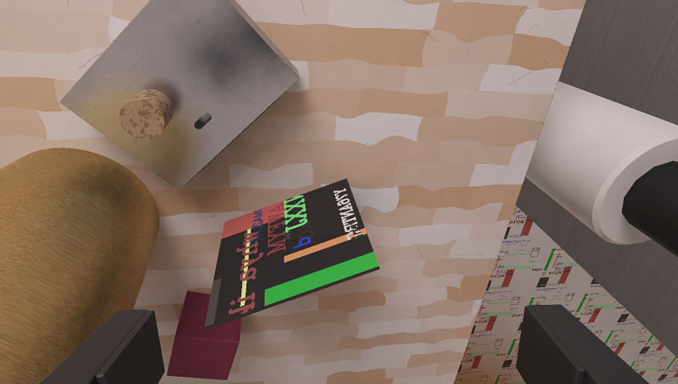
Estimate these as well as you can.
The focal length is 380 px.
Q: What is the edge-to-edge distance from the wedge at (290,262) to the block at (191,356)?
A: 3 cm
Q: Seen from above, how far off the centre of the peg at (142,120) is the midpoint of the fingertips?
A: 7 cm
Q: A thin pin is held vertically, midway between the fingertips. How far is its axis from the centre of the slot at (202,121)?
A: 5 cm
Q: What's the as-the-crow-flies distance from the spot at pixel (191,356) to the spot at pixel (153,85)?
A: 17 cm
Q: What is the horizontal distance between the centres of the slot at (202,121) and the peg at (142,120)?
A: 2 cm
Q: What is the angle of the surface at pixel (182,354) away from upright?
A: 90°
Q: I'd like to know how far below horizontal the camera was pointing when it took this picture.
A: 59°
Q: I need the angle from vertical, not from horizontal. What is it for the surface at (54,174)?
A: 3°
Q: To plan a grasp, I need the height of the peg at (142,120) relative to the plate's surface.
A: 2 cm
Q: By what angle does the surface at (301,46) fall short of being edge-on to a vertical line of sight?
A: 90°
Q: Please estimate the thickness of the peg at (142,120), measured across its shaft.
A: 2 cm
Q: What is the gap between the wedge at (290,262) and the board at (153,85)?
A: 4 cm
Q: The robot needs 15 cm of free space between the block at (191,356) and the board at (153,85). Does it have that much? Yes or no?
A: no
